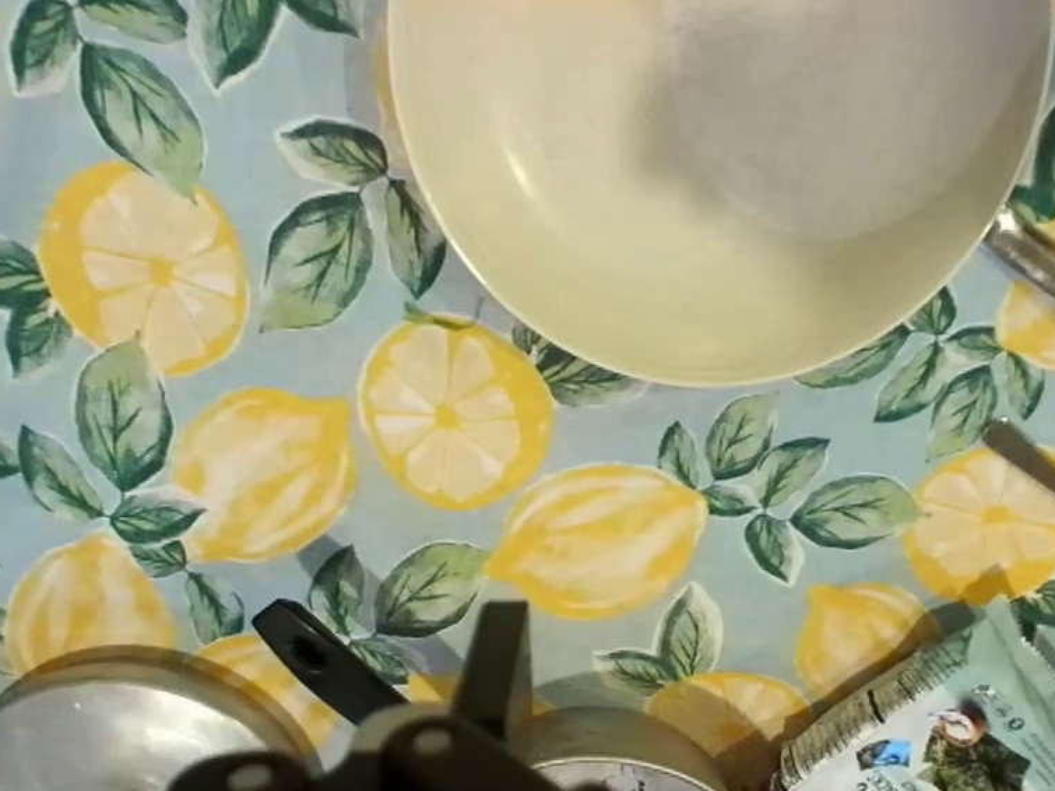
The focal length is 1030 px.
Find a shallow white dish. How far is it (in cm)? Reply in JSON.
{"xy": [651, 235], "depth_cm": 37.3}
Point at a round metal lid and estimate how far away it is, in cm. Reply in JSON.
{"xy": [112, 717], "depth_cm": 43.0}
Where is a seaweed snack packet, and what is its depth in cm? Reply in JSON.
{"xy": [938, 752], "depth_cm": 43.3}
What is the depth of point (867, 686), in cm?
45.1
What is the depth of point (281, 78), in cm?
35.7
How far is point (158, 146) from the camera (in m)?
0.365
